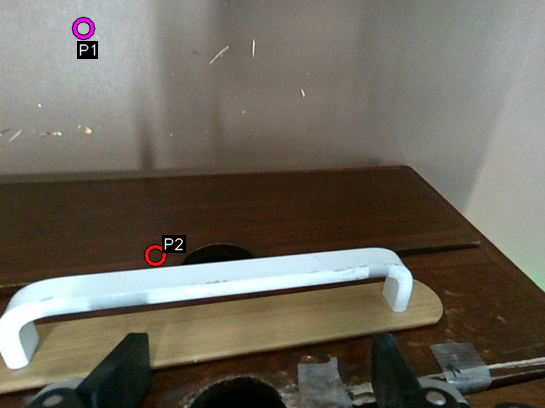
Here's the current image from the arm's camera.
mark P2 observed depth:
8.0 in
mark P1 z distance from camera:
8.9 in
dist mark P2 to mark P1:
5.6 in
